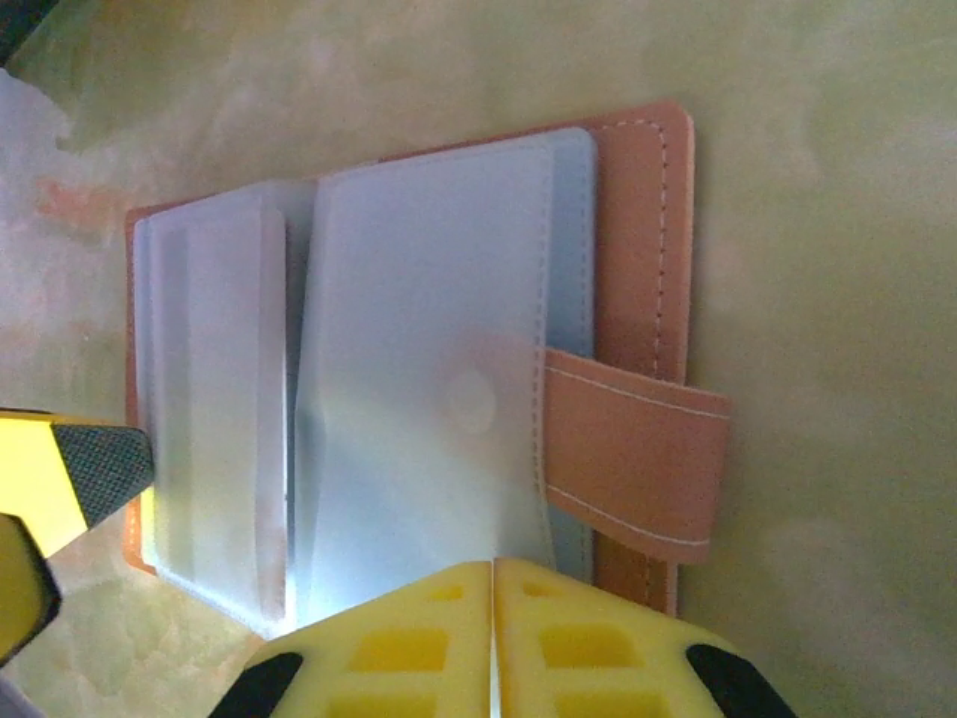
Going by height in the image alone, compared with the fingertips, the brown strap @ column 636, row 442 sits higher.
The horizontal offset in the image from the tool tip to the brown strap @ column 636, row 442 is 0.017 m to the right.
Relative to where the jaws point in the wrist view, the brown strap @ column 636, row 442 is 0.032 m up.
